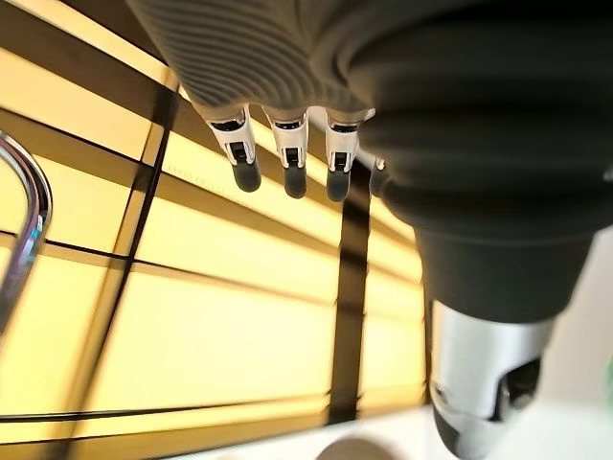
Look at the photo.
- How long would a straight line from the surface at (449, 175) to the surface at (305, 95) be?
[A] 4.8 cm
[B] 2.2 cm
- [A]
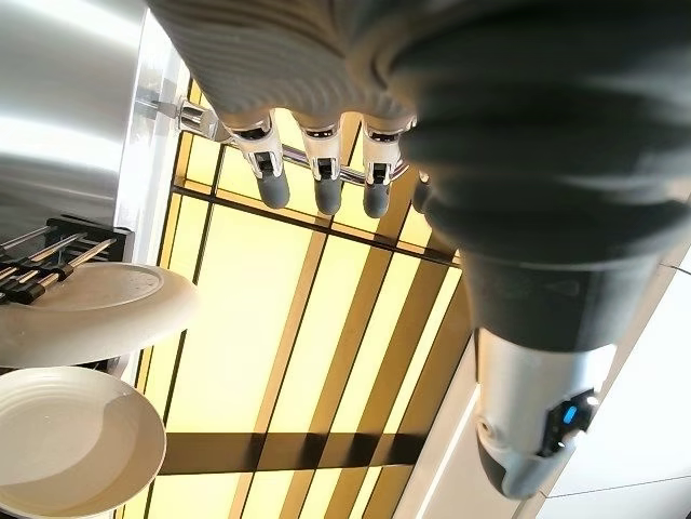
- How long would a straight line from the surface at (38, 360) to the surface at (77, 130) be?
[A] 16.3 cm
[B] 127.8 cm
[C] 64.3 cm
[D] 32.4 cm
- [D]
